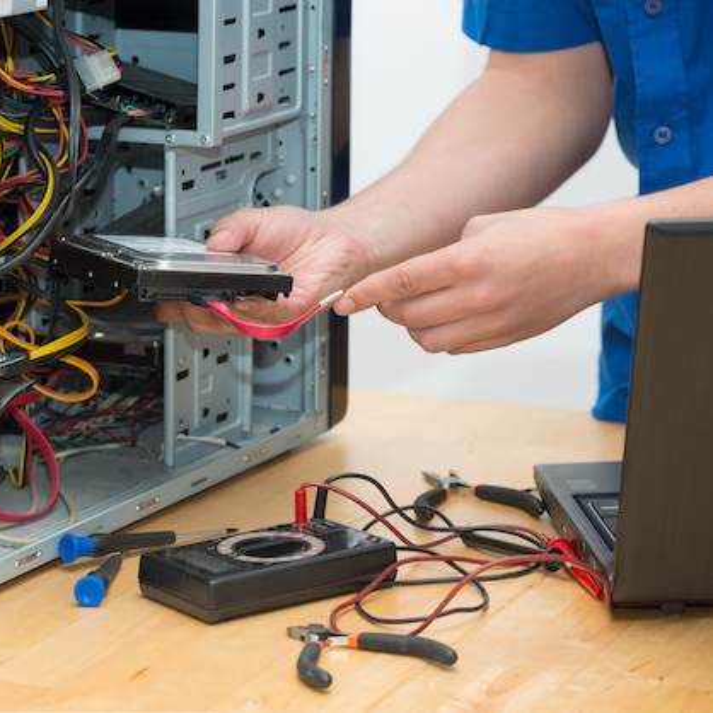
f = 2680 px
Input: What distance is the hard drive at (166, 268) from the camera at? Report lengths in meters.
Output: roughly 1.56 m
Input: Tell me how far into the scene the pliers at (364, 643) sits, measured from the camera. Report lengths in meters.
Output: roughly 1.45 m
Input: how long the hard drive at (166, 268) is? Report lengths in meters.
Output: roughly 0.15 m
